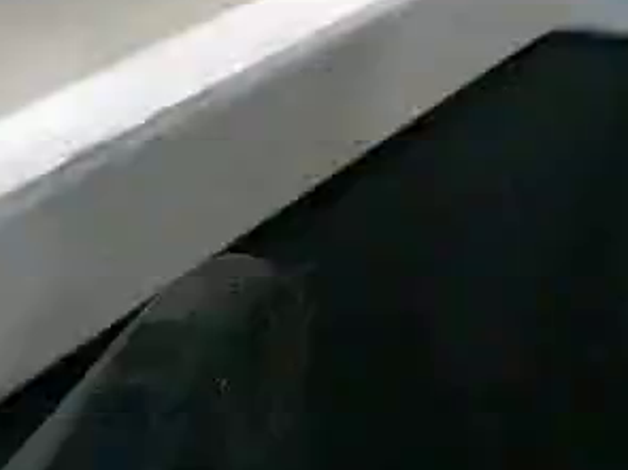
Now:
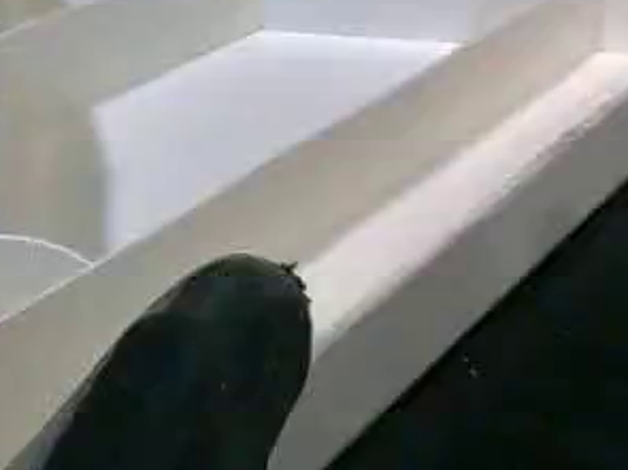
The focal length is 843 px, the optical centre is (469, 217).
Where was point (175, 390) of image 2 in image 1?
on the gripper
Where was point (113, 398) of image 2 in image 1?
on the gripper
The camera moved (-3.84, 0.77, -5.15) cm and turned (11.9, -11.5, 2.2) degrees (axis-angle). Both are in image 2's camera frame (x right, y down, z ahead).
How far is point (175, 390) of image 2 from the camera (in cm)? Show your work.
In image 1: it moves with the camera, so can't triangulate
Depth ~ 7.3 cm
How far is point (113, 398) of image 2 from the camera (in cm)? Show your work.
In image 1: it moves with the camera, so can't triangulate
Depth ~ 7.1 cm
